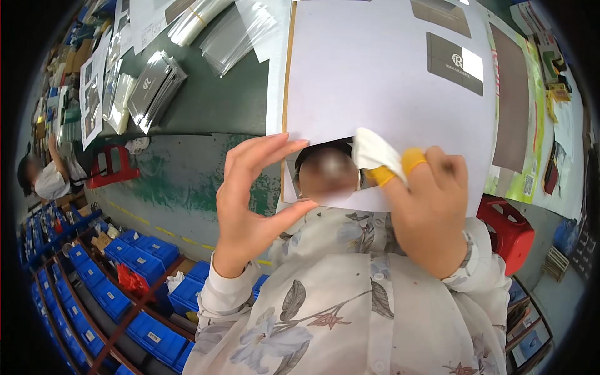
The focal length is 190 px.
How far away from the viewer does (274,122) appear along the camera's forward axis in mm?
191

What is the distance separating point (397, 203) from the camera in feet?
0.48

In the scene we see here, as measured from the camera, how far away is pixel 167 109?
0.631 ft

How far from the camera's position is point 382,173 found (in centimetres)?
15.3

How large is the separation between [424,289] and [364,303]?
74 millimetres

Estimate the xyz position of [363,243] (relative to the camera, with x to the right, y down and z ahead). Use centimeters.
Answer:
(8.8, 8.1, 28.6)

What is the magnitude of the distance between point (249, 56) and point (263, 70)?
2.5cm

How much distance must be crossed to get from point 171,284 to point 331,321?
1.54m

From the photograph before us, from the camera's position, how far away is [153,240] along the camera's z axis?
1274mm

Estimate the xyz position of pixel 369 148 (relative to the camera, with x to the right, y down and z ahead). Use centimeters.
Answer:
(5.4, -3.8, 15.8)

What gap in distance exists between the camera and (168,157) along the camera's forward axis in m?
1.01

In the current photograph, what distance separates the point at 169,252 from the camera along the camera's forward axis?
46.76 inches

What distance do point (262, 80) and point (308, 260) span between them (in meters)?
0.27

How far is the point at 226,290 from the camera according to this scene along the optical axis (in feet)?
0.70

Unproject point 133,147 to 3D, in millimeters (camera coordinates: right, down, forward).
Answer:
(-1294, -333, 950)

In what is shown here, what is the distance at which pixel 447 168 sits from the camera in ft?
0.41
